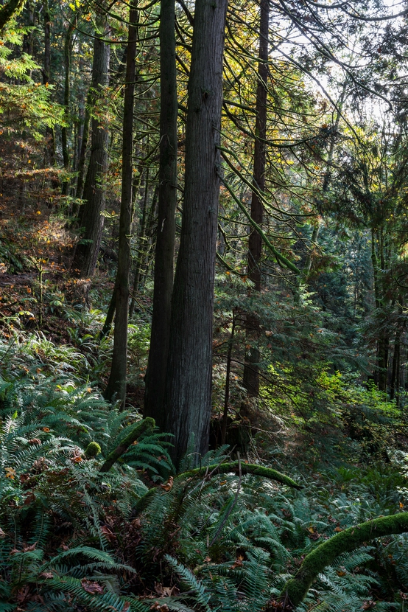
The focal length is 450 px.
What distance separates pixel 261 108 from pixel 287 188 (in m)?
1.77

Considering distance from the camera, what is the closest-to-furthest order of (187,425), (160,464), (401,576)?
1. (401,576)
2. (160,464)
3. (187,425)

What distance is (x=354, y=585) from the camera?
285cm

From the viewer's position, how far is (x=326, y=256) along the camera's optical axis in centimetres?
865

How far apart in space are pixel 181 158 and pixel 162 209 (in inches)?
104

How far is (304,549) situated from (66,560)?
184cm

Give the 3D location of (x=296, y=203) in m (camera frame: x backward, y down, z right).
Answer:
(-9.82, -2.25, 2.02)

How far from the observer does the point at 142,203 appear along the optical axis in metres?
21.1

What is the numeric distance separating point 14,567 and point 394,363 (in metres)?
20.9

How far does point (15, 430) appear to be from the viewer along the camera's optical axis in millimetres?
3529

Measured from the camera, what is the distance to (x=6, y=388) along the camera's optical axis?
4.52 m

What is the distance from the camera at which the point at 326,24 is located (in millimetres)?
6696

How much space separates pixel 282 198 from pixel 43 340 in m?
6.40

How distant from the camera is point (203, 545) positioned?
2.86 m

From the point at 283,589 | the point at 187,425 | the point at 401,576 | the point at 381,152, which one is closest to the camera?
the point at 283,589

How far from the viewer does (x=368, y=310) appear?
1238 inches

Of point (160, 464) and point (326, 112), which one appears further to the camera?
point (326, 112)

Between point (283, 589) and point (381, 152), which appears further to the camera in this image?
point (381, 152)

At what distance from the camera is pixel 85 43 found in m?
22.3

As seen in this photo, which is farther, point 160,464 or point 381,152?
point 381,152

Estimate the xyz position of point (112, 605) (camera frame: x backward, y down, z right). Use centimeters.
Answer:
(-207, 136, -42)

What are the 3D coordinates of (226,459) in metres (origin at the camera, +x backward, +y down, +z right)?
(-5.55, 1.88, 0.28)

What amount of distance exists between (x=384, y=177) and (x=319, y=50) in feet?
11.5
